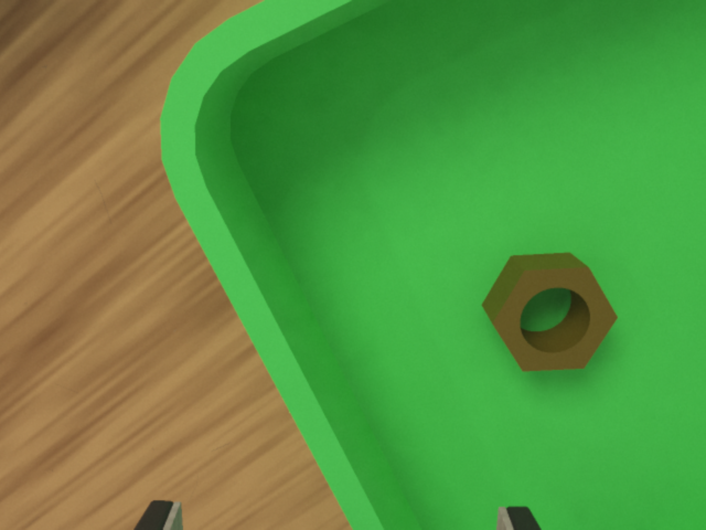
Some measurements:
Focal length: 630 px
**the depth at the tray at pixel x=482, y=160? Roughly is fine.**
19 cm.

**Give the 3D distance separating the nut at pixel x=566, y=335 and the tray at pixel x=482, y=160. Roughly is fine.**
6 cm.

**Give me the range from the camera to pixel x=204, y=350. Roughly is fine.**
21 cm.

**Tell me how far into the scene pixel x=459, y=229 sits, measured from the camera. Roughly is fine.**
20 cm.

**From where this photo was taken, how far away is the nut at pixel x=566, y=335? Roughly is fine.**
20 cm.

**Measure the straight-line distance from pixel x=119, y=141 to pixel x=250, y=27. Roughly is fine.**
7 cm.

